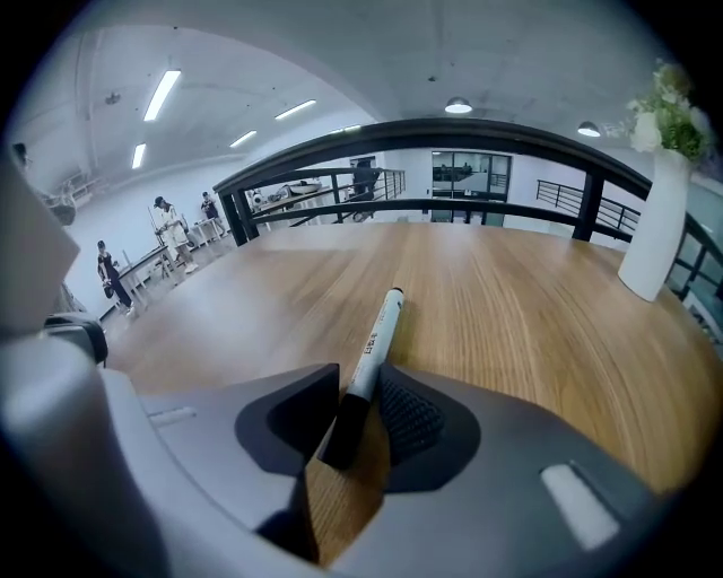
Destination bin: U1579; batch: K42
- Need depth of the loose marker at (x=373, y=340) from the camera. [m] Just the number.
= 0.125
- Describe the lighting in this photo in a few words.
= Bright, cool indoor lighting.
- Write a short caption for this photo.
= A gripper reaches for a marker on a wooden table.
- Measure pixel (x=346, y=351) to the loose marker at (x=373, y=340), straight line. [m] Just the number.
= 0.025
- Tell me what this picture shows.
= A fisheye view shows a gripper around a white and black marker on a wooden table, with a white vase of flowers to the right and people in a large room beyond a black railing.
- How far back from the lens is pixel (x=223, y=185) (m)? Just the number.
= 0.641
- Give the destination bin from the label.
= The destination bin is U1579.
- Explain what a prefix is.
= A prefix is a group of letters added to the start of a word to change its meaning.
